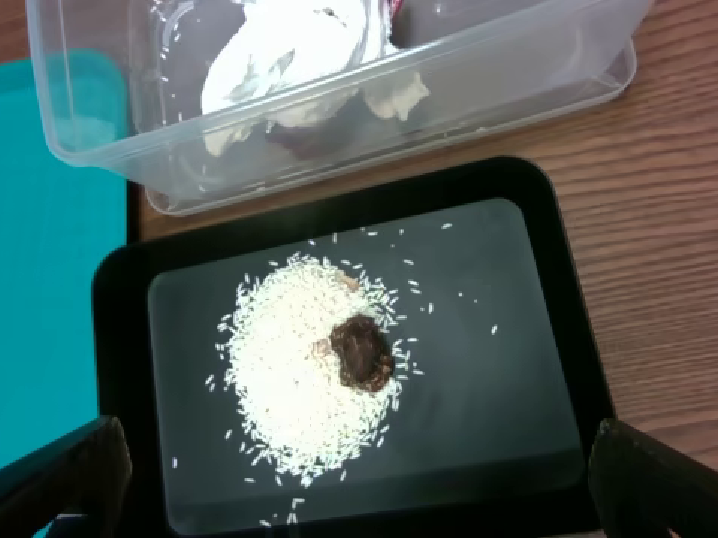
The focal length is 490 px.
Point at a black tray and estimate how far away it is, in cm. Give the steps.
Position in the image: (448, 480)
Edges: (106, 413), (590, 337)
Size in pixels = √((590 − 106)² + (413 − 337)²) = 490 px
True size ≈ 27.2 cm
Distance = focal length × true size / size in pixels = 490 × 27.2 / 490 = 27.2 cm
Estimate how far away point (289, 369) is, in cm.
29.8
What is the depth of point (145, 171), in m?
0.269
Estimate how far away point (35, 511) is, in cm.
6.9
